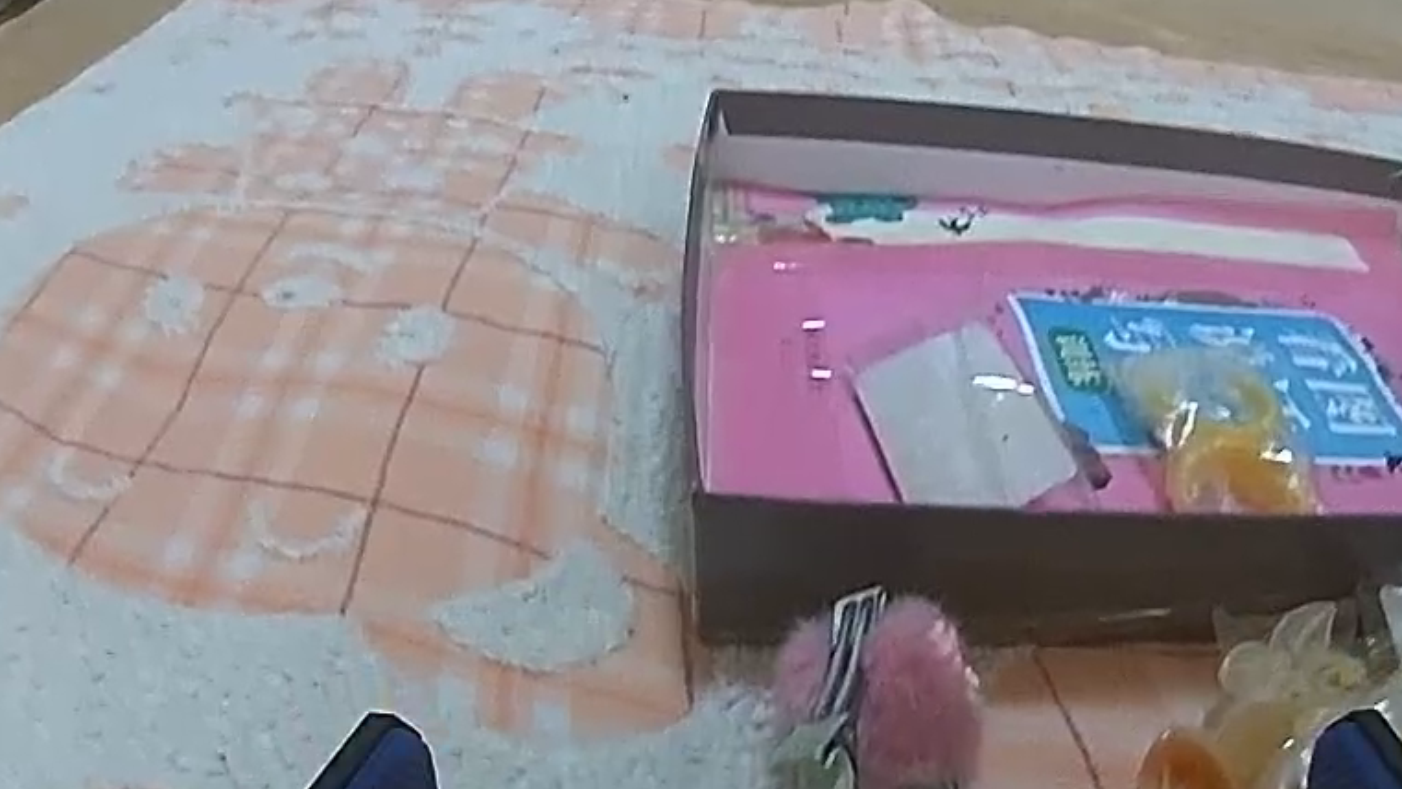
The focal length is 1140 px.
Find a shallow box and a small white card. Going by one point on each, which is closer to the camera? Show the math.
Shallow box: pixel (850, 236), depth: about 38.0 cm
Small white card: pixel (962, 428), depth: about 27.4 cm
Depths: 27.4 < 38.0
Closer: small white card
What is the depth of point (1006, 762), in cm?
20.6
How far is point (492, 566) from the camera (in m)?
0.234
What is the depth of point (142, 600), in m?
0.205
